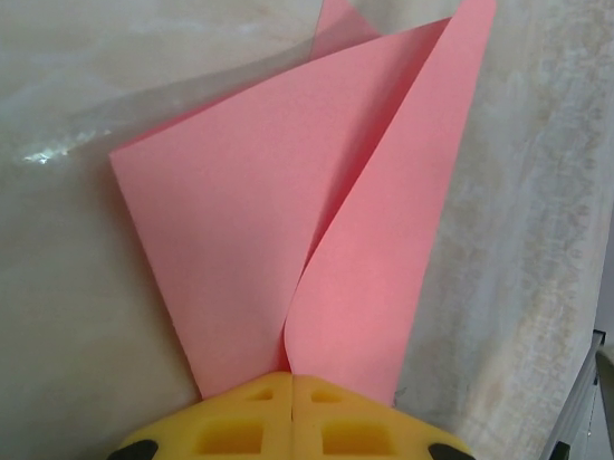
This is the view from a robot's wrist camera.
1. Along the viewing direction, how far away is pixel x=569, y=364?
417 millimeters
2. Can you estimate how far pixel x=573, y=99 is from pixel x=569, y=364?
273 millimeters
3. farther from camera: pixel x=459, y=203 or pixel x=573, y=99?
pixel x=573, y=99
